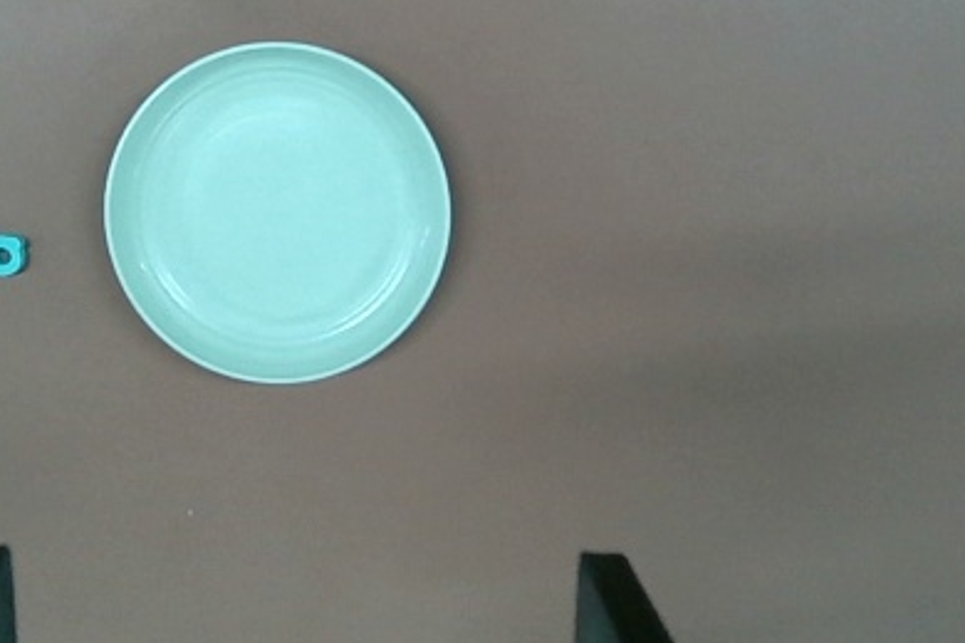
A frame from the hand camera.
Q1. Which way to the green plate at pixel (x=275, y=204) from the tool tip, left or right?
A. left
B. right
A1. A.

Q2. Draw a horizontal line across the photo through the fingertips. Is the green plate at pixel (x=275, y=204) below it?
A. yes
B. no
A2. B.

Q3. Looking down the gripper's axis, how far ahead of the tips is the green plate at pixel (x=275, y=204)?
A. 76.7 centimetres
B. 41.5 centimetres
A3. B.

